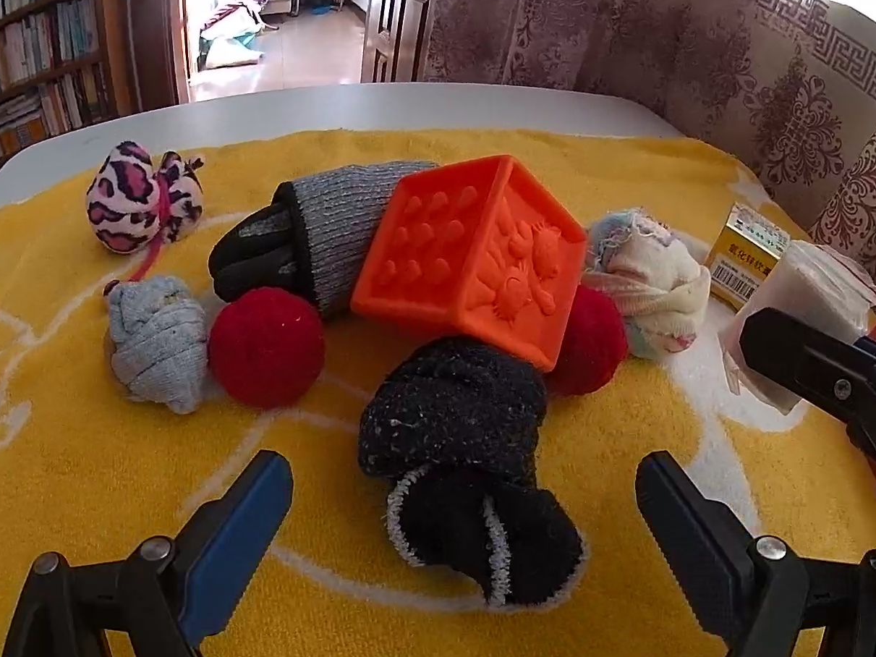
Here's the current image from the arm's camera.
If this photo were rotated 180 degrees, which side of the red ball at x=265, y=346 would the orange cube at x=474, y=249 be on: right or left?
left

Would the red ball at x=265, y=346 have to move rightward in the picture to reach its centre?
yes

